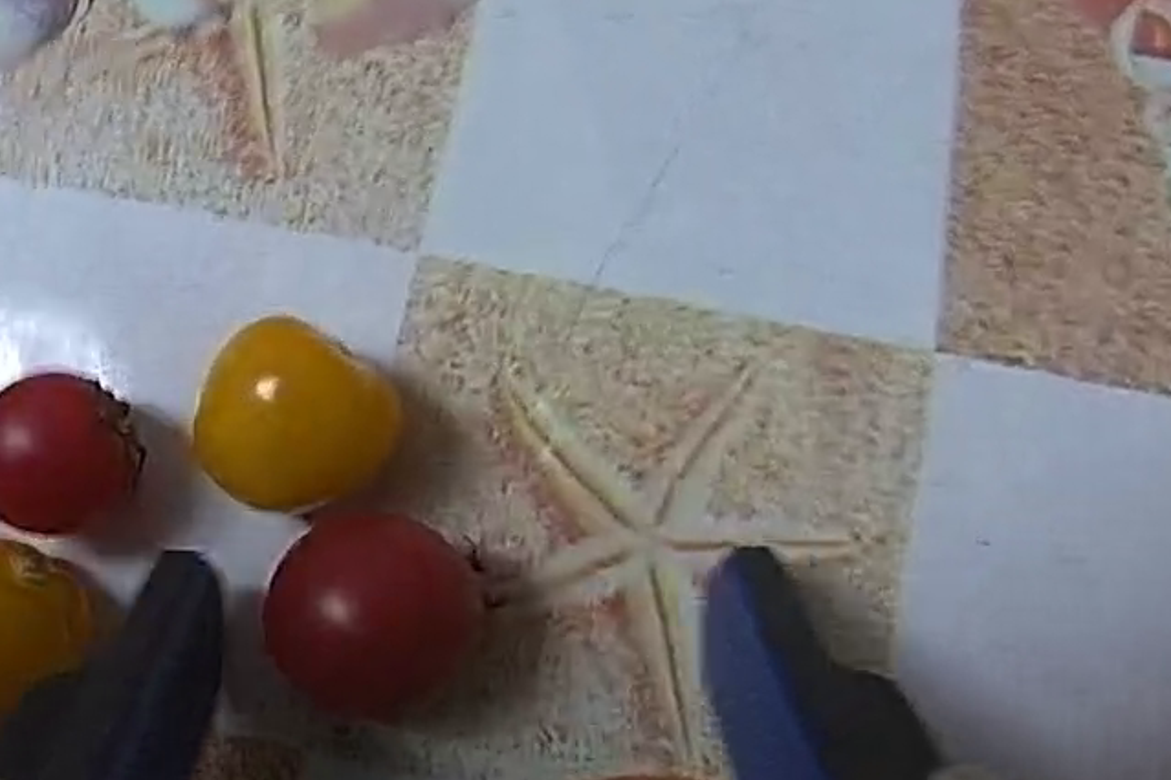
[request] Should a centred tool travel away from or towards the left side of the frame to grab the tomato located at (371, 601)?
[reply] Towards
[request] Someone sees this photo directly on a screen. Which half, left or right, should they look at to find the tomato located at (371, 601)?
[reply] Left
